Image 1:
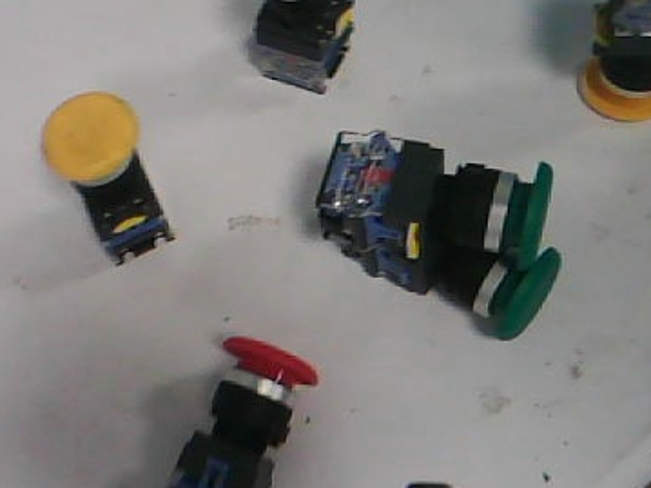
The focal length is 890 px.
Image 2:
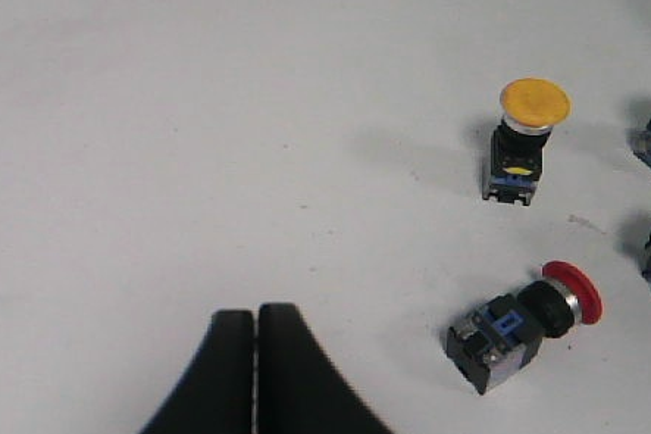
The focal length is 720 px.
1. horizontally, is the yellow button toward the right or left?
right
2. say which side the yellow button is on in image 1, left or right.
left
